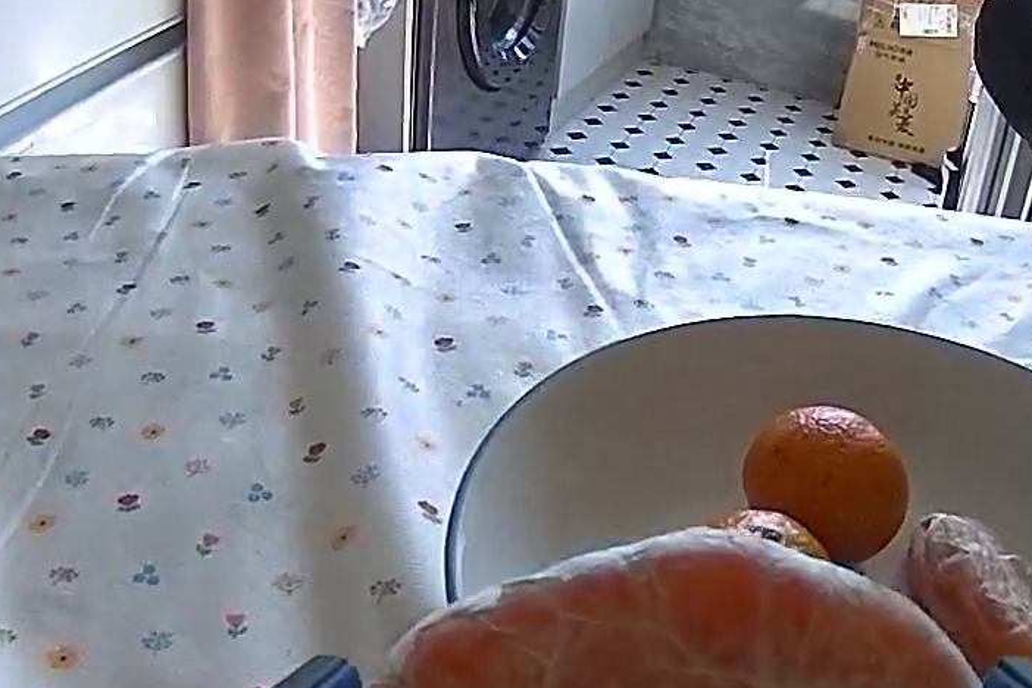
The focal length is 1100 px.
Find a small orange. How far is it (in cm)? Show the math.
Location: (823, 469)
Endpoints: (758, 432), (903, 520)
Size in pixels = √((903 − 758)² + (520 − 432)²) = 170 px
Actual size ≈ 4.3 cm
Depth = focal length × actual size ÷ size in pixels = 1100 × 4.3 ÷ 170 = 27.8 cm
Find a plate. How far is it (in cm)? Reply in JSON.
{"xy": [635, 435], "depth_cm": 29.1}
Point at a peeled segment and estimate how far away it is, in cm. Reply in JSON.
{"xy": [701, 681], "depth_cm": 12.6}
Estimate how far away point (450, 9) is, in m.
1.623
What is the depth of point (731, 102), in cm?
264.7
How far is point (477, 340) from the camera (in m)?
0.360
